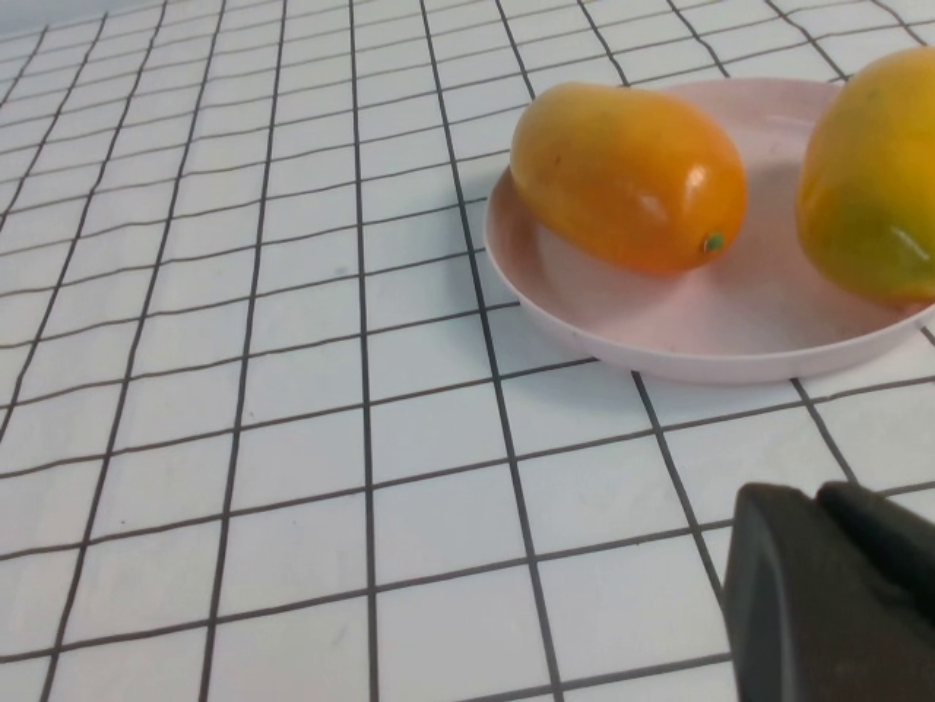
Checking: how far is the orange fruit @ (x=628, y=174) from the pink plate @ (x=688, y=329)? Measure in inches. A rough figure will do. roughly 2 in
